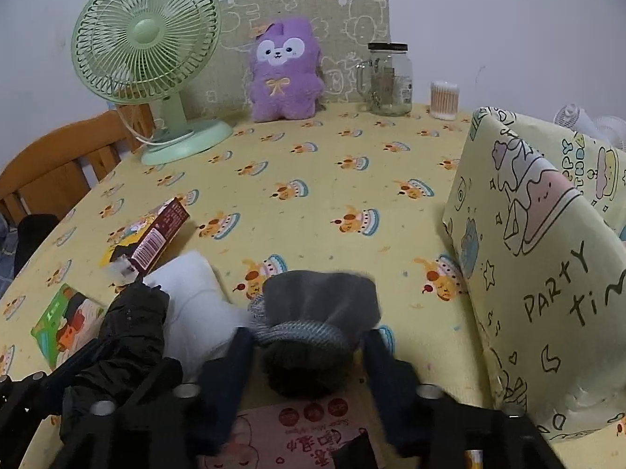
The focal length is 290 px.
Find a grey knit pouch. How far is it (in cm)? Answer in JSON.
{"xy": [320, 316], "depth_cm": 11.4}
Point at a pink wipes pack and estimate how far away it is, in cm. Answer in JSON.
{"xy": [292, 447], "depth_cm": 10.0}
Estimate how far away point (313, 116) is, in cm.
47.9
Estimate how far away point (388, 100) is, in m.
0.44
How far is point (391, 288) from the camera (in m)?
0.17
